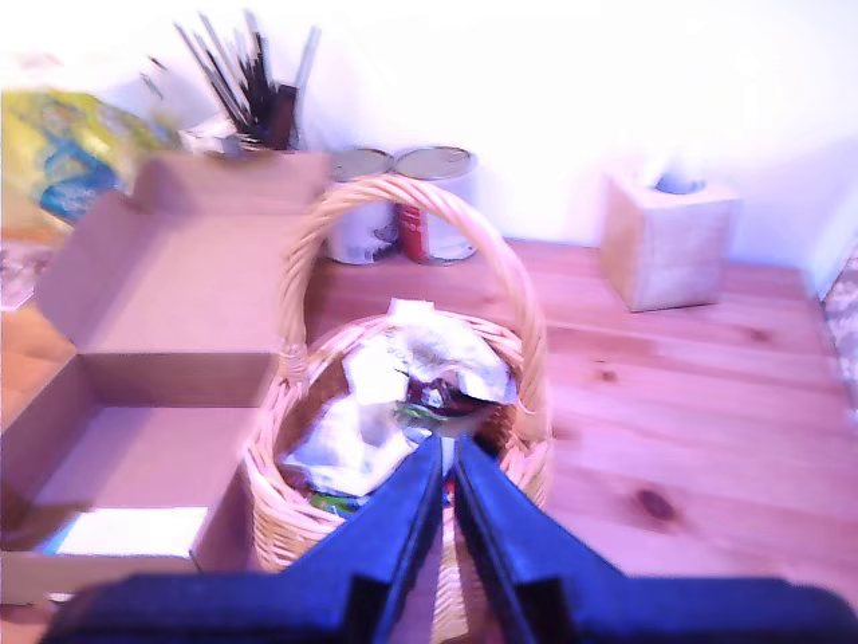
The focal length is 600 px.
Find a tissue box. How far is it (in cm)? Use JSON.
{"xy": [666, 235], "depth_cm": 61.5}
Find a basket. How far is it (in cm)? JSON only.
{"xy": [270, 498], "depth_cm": 32.9}
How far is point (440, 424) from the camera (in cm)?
38.4
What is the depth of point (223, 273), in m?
0.594
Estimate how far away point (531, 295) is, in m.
0.313
